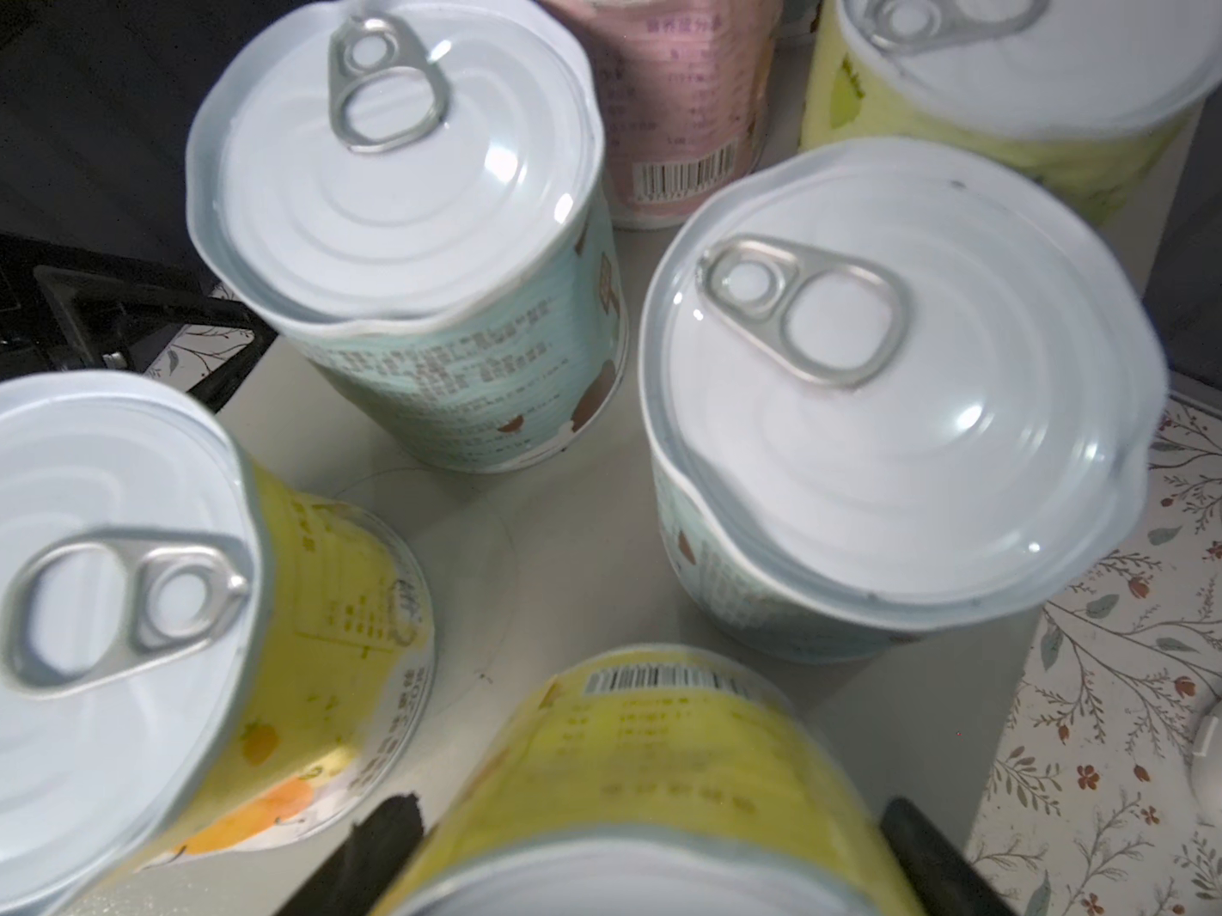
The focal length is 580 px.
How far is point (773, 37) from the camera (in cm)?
14.0
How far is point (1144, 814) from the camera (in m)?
0.425
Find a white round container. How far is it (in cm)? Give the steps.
Location: (906, 413)
Endpoints: (653, 455), (1146, 316)
Size in the image = √((1146 − 653)² + (455 − 316)²) = 512 px
Actual size ≈ 7.4 cm
Depth = focal length × actual size / size in the image = 580 × 7.4 / 512 = 8.4 cm
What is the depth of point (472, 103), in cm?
10.8
